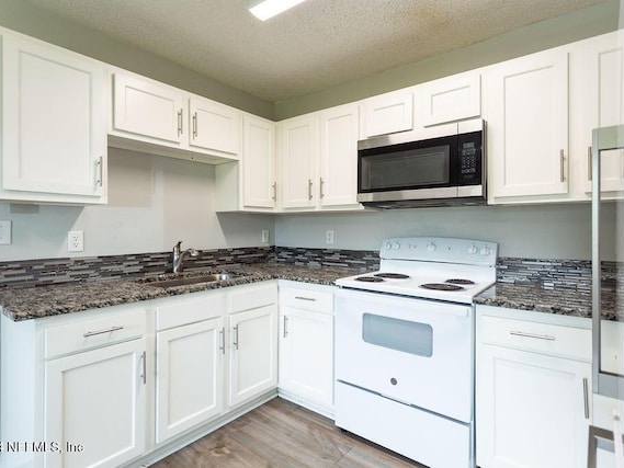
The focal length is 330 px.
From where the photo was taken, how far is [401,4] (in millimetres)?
1890

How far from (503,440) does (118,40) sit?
3229mm

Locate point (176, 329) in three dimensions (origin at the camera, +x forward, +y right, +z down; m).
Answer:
(1.83, -0.75, 0.52)

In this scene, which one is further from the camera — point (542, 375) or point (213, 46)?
point (213, 46)

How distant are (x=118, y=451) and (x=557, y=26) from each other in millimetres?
3374

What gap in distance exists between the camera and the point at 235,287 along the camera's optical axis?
2.16m

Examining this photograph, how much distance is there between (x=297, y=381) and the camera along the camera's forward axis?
236 centimetres

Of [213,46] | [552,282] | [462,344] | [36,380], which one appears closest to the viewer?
[36,380]

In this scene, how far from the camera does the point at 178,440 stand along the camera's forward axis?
192cm

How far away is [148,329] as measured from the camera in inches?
68.0

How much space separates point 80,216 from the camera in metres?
2.04

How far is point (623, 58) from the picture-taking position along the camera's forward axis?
0.54 metres

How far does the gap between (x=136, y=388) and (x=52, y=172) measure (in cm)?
116

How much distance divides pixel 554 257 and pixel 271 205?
6.69ft

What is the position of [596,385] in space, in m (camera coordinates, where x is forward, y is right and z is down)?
(0.93, 0.79, 0.42)

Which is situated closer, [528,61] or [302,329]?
[528,61]

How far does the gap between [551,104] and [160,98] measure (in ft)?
7.30

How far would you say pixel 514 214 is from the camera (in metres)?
2.11

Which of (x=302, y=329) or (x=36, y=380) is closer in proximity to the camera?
(x=36, y=380)

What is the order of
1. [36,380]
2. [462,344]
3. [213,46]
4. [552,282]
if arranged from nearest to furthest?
1. [36,380]
2. [462,344]
3. [552,282]
4. [213,46]

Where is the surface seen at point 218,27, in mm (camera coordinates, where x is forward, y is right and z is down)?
(2095, -585, -1293)

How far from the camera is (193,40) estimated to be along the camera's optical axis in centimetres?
223

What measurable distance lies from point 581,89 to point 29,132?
8.84ft
